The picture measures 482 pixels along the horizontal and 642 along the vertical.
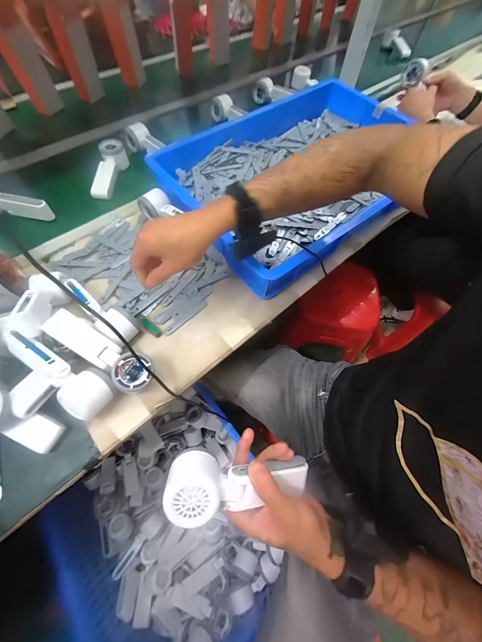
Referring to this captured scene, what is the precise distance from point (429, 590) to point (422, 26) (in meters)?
2.29

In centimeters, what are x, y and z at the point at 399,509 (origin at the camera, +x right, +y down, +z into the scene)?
(20.5, 24.5, 31.9)

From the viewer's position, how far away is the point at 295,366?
1.889ft

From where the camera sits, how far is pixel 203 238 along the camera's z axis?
0.31 m

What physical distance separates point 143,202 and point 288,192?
359mm

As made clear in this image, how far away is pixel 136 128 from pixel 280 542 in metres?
0.88

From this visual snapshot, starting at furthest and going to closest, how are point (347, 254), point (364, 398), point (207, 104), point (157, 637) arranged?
point (207, 104)
point (157, 637)
point (347, 254)
point (364, 398)

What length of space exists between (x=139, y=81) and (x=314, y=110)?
64.0cm

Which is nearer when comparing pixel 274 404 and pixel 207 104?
pixel 274 404

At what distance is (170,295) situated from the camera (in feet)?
1.53

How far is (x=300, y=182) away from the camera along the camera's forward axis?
0.30m

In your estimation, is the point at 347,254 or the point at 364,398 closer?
the point at 364,398

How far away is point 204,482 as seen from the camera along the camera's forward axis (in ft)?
0.82

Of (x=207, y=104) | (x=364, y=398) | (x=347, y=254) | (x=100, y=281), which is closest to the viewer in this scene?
(x=364, y=398)

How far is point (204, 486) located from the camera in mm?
247

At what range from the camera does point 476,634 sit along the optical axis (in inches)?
9.47

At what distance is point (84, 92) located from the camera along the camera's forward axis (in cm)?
77.6

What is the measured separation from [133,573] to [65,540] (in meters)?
0.20

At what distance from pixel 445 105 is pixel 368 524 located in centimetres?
106.2

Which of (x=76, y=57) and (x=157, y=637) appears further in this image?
(x=76, y=57)

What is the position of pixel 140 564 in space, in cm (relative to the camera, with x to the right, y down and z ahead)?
(-27.5, 66.8, 67.5)

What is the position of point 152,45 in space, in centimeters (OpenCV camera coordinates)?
(-34.4, -107.5, 95.9)

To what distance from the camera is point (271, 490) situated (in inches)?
9.91
